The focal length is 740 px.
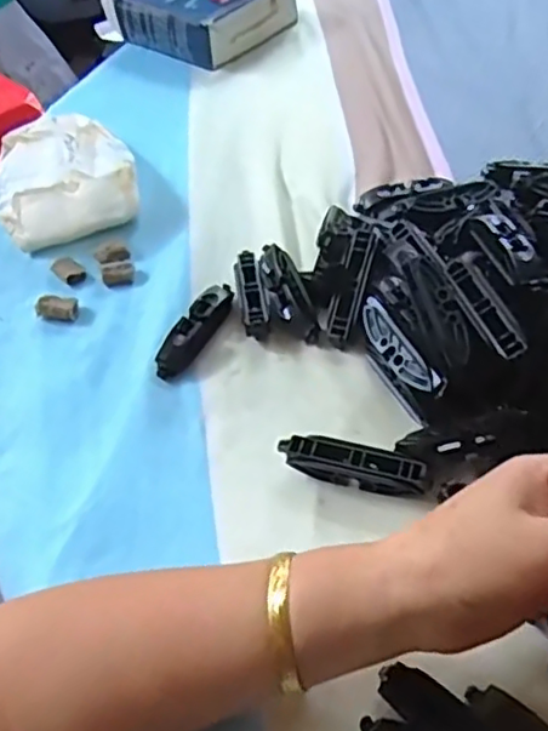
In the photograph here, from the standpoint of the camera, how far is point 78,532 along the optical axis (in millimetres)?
401

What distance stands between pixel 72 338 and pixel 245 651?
27.9 cm

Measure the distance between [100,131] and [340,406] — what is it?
1.218 ft

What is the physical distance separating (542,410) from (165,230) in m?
0.318

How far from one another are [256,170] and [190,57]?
241 millimetres

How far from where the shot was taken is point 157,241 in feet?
1.849

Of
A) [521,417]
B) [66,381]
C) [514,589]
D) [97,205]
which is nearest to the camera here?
[514,589]

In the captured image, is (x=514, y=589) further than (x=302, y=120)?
No

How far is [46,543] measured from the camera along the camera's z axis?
398 mm

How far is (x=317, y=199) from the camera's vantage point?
582mm

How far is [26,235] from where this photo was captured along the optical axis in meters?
0.566

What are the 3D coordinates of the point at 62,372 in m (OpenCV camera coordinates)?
(-0.137, 0.004, 0.484)

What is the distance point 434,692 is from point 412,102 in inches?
20.48

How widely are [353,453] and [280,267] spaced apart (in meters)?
0.155

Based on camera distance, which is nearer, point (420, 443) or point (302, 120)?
point (420, 443)

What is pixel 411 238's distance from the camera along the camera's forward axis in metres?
0.476

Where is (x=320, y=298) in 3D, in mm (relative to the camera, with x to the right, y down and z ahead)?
(30, -43, 470)

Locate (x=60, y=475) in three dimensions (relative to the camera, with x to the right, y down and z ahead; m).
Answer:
(-0.121, 0.062, 0.426)

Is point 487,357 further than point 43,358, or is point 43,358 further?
point 43,358

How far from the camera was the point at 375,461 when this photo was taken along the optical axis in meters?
0.394

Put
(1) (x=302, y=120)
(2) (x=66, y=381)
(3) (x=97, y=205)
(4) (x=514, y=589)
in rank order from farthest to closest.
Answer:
(1) (x=302, y=120)
(3) (x=97, y=205)
(2) (x=66, y=381)
(4) (x=514, y=589)

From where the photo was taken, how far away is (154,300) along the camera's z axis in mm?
520

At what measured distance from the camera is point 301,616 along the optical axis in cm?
28.8
